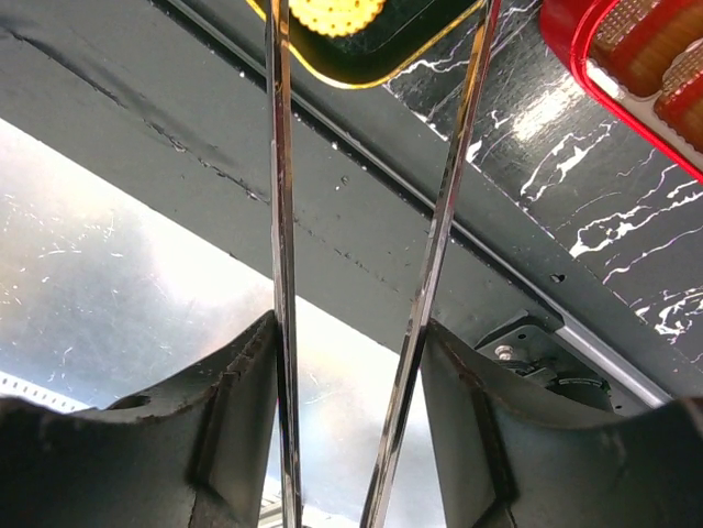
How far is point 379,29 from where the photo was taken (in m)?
0.204

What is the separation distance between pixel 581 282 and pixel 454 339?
252mm

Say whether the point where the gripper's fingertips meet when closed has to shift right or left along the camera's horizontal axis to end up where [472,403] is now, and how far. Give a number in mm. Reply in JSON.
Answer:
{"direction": "right", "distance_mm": 24}

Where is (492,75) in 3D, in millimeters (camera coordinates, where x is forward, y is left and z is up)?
(216, -69, 97)

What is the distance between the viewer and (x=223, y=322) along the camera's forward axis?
0.366 meters

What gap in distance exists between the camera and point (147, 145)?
0.256m

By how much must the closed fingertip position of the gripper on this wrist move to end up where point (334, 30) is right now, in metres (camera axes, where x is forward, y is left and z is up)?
(0.046, 0.008, 0.128)

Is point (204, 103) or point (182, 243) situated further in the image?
point (182, 243)

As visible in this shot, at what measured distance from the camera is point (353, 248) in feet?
0.974

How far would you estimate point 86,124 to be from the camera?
0.250 m

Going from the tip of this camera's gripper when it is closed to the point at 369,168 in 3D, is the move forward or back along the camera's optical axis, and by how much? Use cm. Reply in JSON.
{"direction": "forward", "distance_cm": 11.1}

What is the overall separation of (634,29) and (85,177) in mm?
317

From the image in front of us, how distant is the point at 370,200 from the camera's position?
27.2cm

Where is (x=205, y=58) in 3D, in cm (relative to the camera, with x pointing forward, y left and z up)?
(22.2, 7.8, 10.9)

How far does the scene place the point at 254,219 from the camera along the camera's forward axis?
0.286 meters

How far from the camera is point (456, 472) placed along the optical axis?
3.79 inches

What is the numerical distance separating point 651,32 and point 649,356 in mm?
289

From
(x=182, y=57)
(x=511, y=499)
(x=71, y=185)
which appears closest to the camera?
(x=511, y=499)

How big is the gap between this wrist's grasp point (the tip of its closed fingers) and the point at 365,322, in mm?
197

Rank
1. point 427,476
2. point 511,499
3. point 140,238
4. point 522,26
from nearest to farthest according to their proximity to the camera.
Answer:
point 511,499 → point 522,26 → point 140,238 → point 427,476

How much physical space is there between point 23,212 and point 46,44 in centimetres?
13.5

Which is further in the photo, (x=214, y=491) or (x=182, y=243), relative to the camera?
(x=182, y=243)

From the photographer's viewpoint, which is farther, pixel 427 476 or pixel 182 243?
pixel 427 476

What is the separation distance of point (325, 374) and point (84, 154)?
262mm

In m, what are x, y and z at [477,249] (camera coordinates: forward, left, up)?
(0.300, -0.085, 0.014)

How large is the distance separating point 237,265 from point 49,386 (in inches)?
12.58

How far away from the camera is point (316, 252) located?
0.989ft
